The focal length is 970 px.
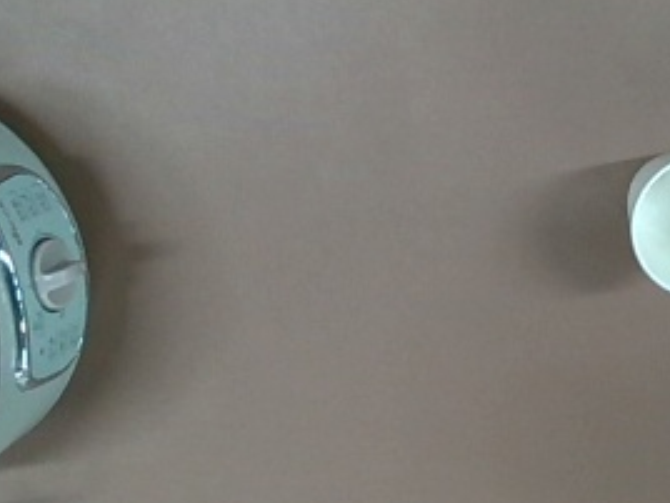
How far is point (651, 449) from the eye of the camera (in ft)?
1.982

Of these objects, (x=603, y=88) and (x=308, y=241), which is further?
(x=308, y=241)

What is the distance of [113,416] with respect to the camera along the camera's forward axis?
2.146 feet

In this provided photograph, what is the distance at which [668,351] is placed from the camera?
0.588 meters

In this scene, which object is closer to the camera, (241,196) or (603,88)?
(603,88)

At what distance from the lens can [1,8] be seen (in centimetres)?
60.2

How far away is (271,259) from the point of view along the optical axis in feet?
2.012

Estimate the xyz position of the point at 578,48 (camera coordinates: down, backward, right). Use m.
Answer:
(-0.119, -0.555, 0.143)

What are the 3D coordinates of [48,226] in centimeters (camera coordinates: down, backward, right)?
(-1.4, -55.2, -15.8)

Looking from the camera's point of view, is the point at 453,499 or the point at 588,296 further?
the point at 453,499

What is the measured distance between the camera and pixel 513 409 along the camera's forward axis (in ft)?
2.008

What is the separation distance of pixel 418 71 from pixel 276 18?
0.090 meters

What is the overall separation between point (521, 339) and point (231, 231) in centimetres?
19.3

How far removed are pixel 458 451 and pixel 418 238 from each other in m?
0.142

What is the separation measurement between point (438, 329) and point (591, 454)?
0.418ft

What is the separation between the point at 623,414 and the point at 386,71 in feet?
0.854

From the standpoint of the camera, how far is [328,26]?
575 millimetres

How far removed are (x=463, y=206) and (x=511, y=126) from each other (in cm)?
5.6

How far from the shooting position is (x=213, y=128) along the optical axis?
1.966 ft

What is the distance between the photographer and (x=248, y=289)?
0.620 metres

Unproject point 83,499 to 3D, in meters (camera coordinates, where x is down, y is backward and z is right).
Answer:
(0.166, -0.672, -0.168)
